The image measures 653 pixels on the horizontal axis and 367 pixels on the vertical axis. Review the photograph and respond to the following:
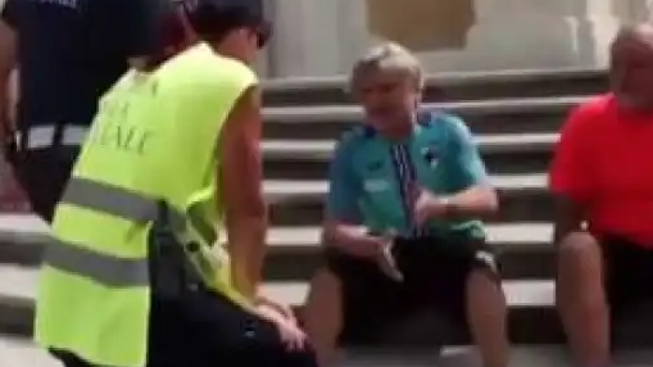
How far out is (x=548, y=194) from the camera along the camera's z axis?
5.91 metres

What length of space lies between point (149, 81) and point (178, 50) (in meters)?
0.14

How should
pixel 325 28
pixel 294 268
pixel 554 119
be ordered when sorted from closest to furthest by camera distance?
pixel 294 268 → pixel 554 119 → pixel 325 28

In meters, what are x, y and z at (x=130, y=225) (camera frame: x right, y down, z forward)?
(-0.35, 0.08, 3.22)

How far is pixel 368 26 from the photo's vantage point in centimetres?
961

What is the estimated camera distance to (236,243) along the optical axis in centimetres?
330

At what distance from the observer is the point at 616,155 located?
4.76 metres

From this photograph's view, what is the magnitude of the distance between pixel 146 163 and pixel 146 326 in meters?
0.29

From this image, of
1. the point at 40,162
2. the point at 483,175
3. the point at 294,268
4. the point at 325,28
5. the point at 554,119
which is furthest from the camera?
the point at 325,28

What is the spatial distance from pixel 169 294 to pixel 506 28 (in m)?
5.79

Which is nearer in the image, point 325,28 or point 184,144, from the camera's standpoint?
point 184,144

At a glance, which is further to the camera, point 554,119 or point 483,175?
point 554,119

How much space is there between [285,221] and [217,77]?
120 inches

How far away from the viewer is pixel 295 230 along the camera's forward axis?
615 cm

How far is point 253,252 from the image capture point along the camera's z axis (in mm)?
3294

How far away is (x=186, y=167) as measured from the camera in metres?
3.20

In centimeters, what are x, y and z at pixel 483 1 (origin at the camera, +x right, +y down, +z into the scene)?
(79, -92, 894)

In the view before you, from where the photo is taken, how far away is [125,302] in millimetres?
3207

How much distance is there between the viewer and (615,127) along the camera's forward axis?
479 centimetres

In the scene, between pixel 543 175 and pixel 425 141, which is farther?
pixel 543 175

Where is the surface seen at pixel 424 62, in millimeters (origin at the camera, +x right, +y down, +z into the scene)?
(504, -626, 9167)

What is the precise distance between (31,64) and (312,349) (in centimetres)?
118

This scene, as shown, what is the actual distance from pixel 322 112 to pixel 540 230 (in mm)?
1741
